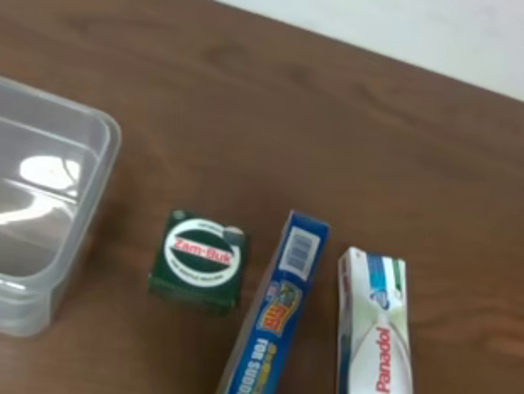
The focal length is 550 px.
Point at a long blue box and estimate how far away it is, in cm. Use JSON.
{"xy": [260, 359], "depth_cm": 28.4}
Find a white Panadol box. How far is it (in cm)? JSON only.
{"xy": [373, 330], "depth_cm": 40.1}
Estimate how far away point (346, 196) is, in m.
0.507
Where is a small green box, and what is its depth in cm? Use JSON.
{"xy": [200, 258], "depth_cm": 39.7}
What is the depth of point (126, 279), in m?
0.400
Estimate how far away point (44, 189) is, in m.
0.412
